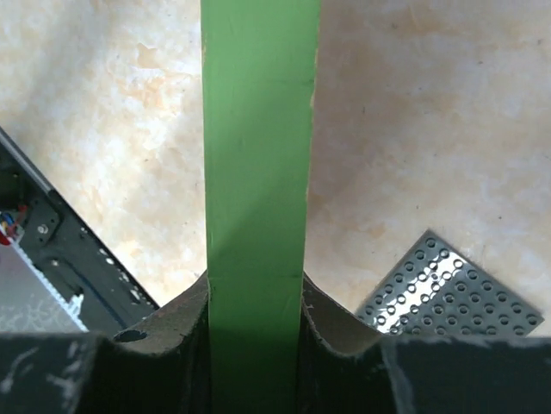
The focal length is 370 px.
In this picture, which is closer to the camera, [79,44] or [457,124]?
[457,124]

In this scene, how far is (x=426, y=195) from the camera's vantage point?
373mm

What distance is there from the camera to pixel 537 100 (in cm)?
33.6

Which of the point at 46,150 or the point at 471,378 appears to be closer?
the point at 471,378

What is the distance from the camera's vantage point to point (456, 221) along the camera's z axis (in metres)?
0.369

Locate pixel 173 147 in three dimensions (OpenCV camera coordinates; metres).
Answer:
(-0.129, -0.075, 0.466)

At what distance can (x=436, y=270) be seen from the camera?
14.93 inches

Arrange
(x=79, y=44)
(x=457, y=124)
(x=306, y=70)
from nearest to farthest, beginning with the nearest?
(x=306, y=70), (x=457, y=124), (x=79, y=44)

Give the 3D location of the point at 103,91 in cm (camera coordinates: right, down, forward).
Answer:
(-23.1, -15.4, 49.2)

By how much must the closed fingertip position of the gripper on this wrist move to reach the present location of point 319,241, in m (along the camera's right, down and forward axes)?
(0.056, 0.016, 0.260)

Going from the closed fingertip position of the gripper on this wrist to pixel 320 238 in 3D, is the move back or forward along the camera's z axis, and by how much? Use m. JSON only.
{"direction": "forward", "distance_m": 0.259}

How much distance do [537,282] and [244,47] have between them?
39.0 centimetres

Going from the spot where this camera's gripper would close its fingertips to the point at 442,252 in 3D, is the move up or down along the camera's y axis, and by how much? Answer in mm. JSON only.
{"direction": "down", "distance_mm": 24}

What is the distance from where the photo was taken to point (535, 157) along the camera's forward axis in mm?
342

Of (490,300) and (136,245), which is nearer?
(490,300)

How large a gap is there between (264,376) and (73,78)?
0.543 metres

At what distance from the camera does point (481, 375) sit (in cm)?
3.3

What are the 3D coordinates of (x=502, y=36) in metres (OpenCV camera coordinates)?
(0.205, -0.154, 0.339)

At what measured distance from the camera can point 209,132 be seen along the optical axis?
7.8 centimetres

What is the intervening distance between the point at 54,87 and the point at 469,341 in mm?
616

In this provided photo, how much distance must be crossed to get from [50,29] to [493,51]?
1.809 ft

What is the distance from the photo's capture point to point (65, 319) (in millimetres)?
556

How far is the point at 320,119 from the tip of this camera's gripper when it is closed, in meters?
0.273

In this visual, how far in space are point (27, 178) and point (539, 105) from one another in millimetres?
648

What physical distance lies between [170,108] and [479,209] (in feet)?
1.193

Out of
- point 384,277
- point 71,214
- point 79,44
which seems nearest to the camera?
point 384,277

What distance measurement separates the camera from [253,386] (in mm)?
97
